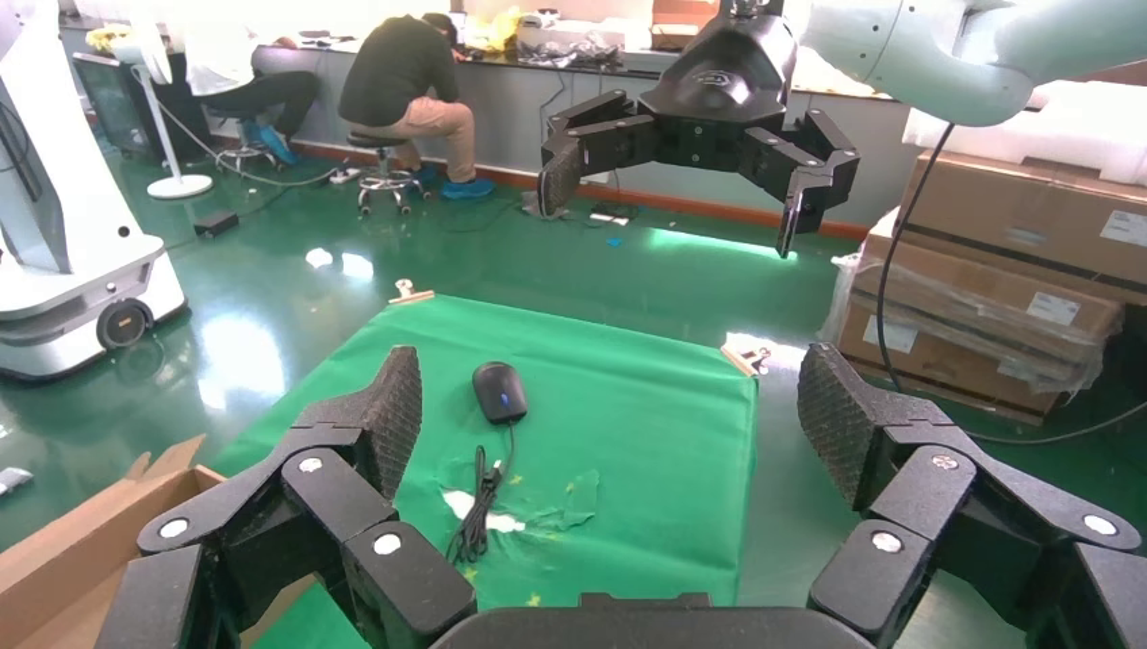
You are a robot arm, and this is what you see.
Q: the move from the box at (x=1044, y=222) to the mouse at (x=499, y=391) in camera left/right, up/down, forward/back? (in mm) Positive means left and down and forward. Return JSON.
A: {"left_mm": 1362, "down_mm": 371, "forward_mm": -829}
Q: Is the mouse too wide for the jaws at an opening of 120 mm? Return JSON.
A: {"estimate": false}
